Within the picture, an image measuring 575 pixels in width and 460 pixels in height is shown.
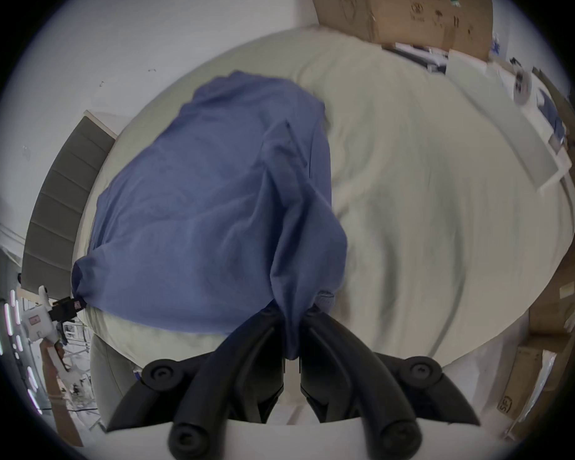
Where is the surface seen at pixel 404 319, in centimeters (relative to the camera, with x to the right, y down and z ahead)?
(8.1, 6.2, 9.5)

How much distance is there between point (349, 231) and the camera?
4.96 inches

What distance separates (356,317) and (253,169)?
0.161 metres

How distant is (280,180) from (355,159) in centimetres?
7.1

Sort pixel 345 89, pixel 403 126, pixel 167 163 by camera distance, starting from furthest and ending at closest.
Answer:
pixel 167 163 > pixel 345 89 > pixel 403 126

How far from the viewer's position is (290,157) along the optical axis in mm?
158

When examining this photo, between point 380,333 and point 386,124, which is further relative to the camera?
point 386,124

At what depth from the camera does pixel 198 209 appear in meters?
0.180

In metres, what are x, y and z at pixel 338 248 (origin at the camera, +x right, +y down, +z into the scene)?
(0.036, 0.013, 0.123)

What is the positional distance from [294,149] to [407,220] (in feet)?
0.394

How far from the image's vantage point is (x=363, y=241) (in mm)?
121

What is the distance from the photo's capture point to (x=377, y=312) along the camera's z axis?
10.4 centimetres

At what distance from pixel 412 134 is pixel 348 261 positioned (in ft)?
0.493

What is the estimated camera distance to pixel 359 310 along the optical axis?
0.357 feet

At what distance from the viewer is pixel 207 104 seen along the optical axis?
0.799 feet

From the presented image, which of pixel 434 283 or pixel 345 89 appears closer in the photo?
pixel 434 283

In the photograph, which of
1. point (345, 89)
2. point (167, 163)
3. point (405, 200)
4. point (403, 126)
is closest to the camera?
point (405, 200)

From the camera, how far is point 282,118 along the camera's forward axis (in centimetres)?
18.1

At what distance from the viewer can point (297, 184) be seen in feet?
0.483

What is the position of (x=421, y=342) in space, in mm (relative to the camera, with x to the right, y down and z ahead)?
(95, 81, 85)

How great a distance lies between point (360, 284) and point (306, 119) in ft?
0.572

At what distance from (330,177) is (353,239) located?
0.059 meters
